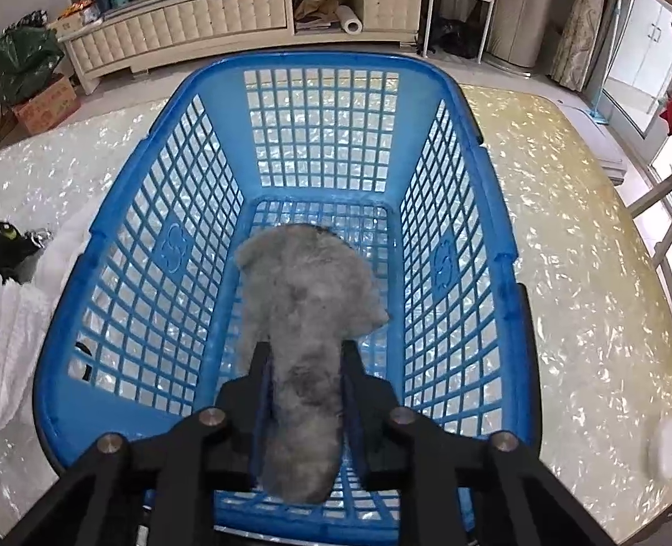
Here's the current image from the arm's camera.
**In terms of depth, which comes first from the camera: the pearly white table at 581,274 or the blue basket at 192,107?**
The blue basket, it seems.

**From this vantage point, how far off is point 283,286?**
About 0.119 m.

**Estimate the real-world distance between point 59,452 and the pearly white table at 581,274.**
It's about 0.382 m.

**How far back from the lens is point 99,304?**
About 0.125 m from the camera.

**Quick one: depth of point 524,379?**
The camera is 0.096 m from point 524,379.

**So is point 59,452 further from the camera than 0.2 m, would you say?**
no

